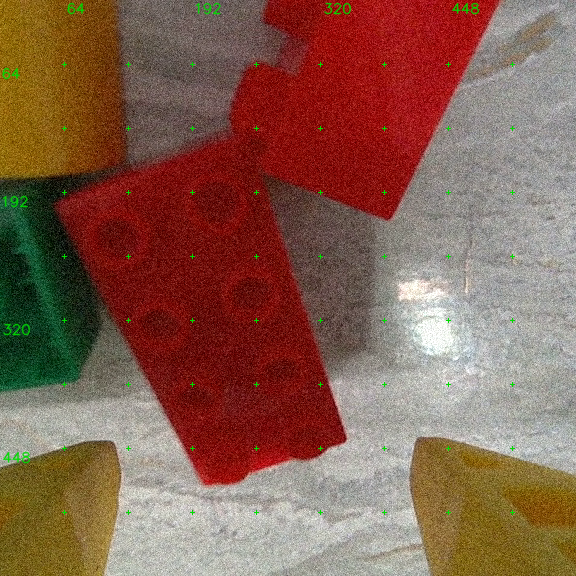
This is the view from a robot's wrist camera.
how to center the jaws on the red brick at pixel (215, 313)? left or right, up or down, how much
0.3 inches left, 1.3 inches up
